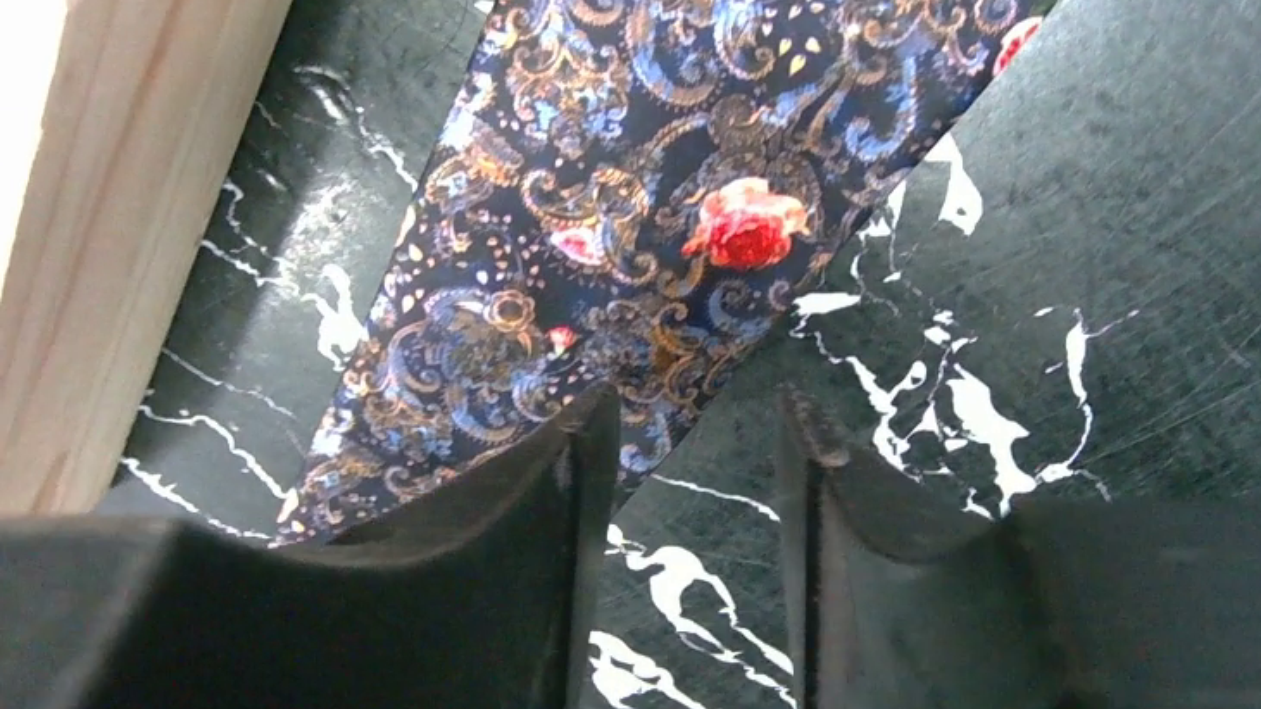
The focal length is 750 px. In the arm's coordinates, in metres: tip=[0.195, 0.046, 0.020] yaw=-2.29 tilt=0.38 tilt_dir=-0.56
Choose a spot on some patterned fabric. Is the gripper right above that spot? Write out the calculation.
Patterned fabric: at (744, 43)
Where the gripper would land: (698, 369)
Error right in the image ~ 0.009 m
Error up in the image ~ 0.065 m
Image right, in the arm's axes = (cos(yaw), sin(yaw)) = (cos(-2.29), sin(-2.29)) = (-0.659, -0.752)
Image up, in the arm's axes = (-sin(yaw), cos(yaw)) = (0.752, -0.659)
Move = error right * image right + error up * image up = 0.009 * (-0.659, -0.752) + 0.065 * (0.752, -0.659) = (0.043, -0.050) m
Goal = tip + move = (0.195, 0.046) + (0.043, -0.050) = (0.238, -0.004) m
Length of the move = sqrt(0.043**2 + (-0.050)**2) = 0.066 m
Lined up (within 0.02 m)? 0.066 >= 0.02, so no
